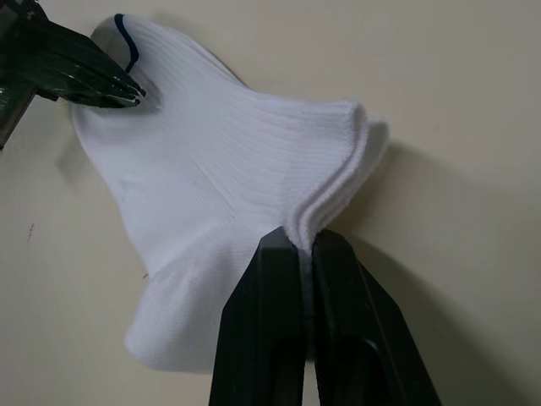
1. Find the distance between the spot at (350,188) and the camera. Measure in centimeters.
9.1 cm.
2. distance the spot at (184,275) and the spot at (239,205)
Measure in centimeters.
3.0 cm.
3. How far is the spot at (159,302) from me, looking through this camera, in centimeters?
10.0 cm.
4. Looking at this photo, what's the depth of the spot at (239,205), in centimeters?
11.7 cm.
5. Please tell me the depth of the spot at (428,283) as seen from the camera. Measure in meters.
0.093 m.
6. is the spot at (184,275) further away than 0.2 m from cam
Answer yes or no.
No.
